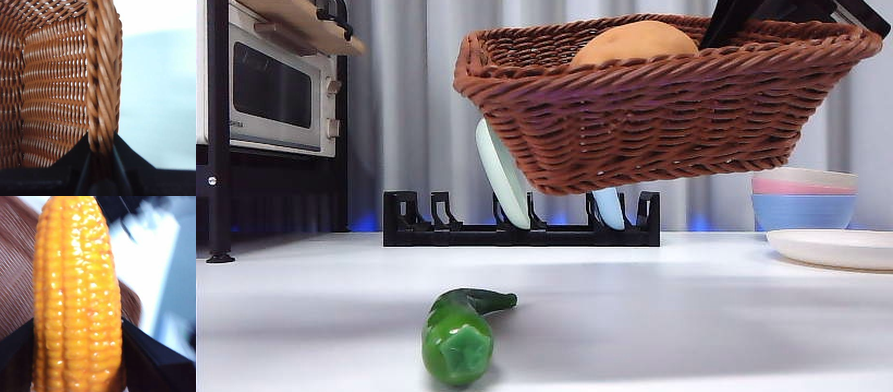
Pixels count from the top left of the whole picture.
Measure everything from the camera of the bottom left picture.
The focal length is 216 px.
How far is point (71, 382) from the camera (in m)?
0.113
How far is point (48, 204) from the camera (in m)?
0.126
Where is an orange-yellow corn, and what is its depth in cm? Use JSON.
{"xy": [76, 291], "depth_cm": 11.3}
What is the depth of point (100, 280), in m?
0.117
